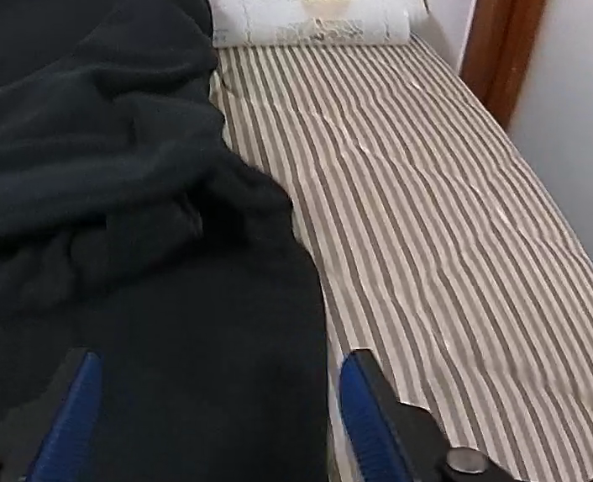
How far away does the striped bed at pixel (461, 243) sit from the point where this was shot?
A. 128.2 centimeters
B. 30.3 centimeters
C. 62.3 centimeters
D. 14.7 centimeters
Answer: B. 30.3 centimeters
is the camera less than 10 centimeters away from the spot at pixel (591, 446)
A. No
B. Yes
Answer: A. No
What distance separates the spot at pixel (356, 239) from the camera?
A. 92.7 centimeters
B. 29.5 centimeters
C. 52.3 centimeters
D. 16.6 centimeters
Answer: B. 29.5 centimeters
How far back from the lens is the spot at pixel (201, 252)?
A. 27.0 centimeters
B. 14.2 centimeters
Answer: A. 27.0 centimeters
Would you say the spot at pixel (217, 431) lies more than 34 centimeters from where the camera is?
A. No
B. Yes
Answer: A. No
